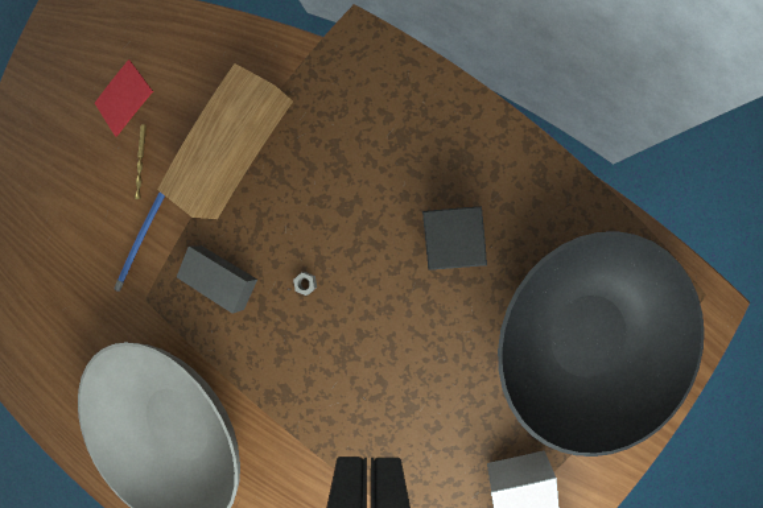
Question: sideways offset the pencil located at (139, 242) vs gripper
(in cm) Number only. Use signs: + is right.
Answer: -22.2

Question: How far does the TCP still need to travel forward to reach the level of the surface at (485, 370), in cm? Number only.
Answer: 20.7

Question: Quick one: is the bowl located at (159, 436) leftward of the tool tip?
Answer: Yes

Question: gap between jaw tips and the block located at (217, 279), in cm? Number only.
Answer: 27.3

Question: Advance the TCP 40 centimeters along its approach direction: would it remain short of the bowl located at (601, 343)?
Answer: No

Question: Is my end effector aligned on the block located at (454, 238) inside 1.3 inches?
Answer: No

